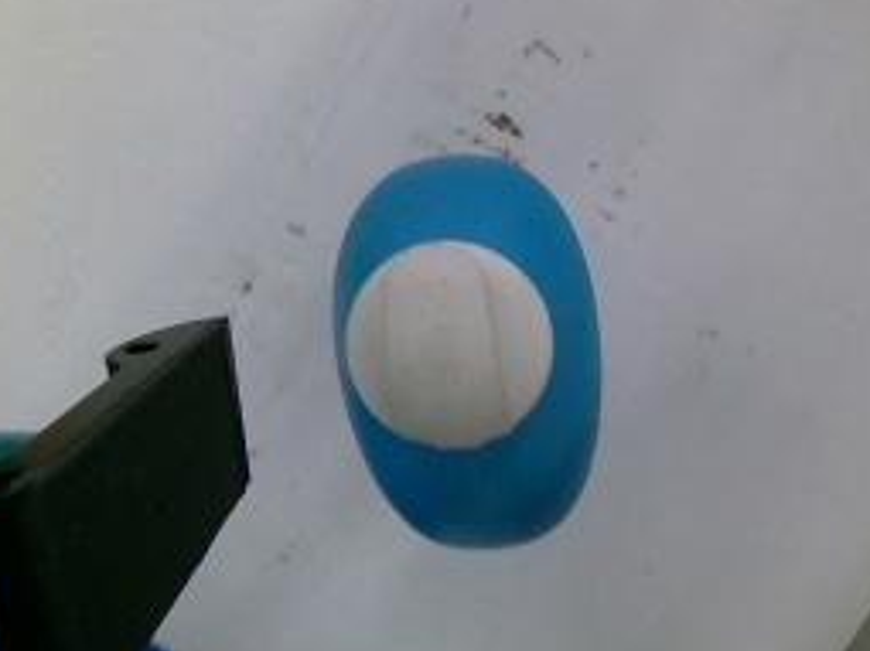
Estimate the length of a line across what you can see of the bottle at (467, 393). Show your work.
Physical size ~ 7.6 cm
Endpoints: (467, 158), (467, 547)
Apparent size = 547 - 158 = 389 px
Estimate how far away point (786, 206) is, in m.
0.30
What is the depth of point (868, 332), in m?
0.30
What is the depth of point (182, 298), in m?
0.31
